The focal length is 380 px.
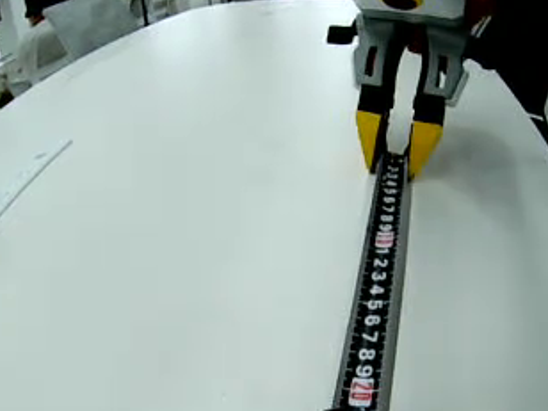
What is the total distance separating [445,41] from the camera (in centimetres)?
25.2

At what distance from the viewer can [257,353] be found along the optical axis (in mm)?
180

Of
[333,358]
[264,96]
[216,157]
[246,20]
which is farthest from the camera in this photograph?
[246,20]

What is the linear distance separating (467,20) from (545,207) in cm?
16.5

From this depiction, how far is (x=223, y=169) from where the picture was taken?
1.073ft

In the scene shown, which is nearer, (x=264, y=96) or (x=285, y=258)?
(x=285, y=258)

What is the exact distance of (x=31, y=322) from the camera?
21.9 cm

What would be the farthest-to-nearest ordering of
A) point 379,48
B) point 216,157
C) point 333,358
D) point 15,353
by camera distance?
point 216,157, point 379,48, point 15,353, point 333,358

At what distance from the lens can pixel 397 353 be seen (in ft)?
0.555

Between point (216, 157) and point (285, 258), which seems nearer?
point (285, 258)

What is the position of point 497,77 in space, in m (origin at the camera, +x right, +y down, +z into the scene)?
(0.357, -0.248, 0.549)

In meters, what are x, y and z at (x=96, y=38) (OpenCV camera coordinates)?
(-0.729, -0.731, 1.339)

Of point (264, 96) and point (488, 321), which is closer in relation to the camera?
point (488, 321)

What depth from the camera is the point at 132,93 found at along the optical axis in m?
0.582

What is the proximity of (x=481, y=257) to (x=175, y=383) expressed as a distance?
0.198 meters

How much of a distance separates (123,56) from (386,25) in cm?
87.2

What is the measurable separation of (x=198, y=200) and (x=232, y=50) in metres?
0.530

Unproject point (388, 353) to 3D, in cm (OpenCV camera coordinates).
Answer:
(5.4, 6.9, 16.5)

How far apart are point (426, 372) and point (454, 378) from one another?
1.5 cm

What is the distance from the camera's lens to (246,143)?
0.364 meters

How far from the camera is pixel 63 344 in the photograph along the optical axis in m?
0.201

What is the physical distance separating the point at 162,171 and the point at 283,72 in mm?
289

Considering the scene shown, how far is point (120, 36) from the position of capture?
1.467 m
